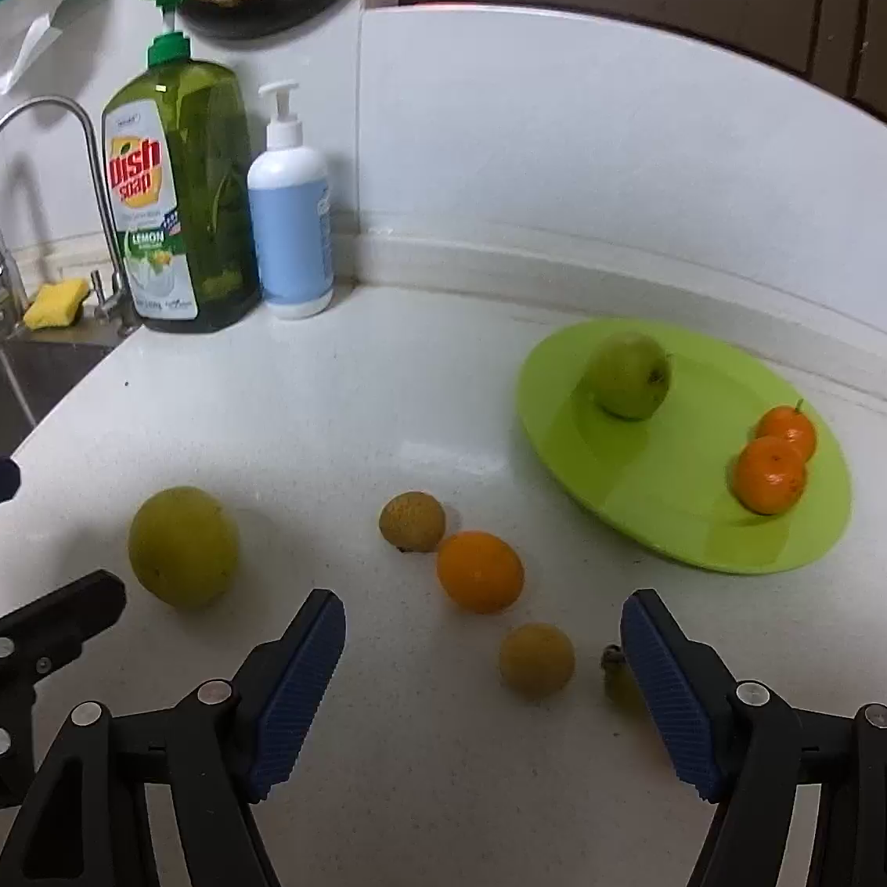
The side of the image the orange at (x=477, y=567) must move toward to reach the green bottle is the left.
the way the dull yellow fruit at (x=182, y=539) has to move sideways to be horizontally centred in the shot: right.
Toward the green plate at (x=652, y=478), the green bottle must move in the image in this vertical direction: down.
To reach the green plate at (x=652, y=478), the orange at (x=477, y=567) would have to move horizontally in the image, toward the right.
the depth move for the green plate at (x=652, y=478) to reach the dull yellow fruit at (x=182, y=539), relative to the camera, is closer
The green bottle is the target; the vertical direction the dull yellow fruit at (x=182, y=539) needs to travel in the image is up.
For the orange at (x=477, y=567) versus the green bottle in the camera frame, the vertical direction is down.
